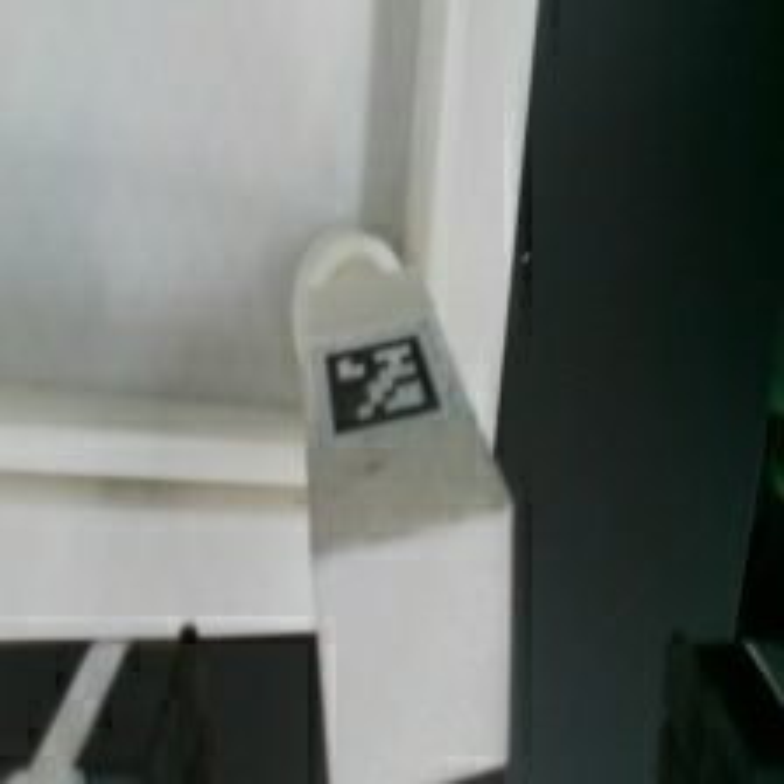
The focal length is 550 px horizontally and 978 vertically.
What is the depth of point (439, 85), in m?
0.156
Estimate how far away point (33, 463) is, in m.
0.133
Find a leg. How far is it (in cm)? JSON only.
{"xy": [379, 439], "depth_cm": 9.7}
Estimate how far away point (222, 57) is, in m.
0.159
